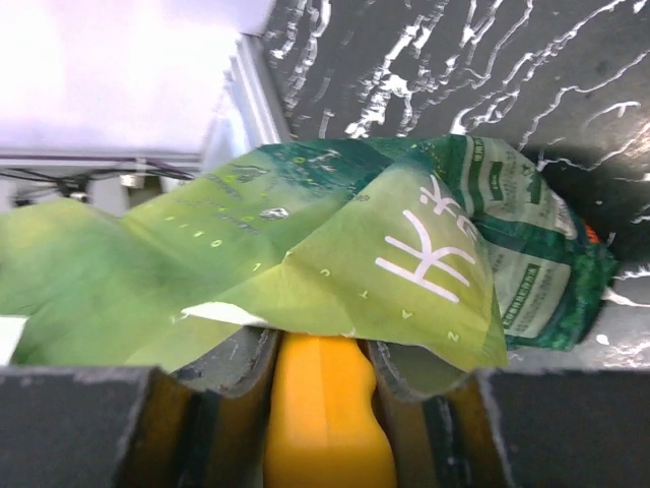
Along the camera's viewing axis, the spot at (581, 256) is 20 cm out.
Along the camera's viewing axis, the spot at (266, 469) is 7 cm out.
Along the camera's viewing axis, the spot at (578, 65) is 22 cm out.
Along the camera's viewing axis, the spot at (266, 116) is 53 cm out.
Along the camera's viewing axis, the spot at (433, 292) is 12 cm out.
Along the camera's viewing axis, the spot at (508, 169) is 20 cm out.
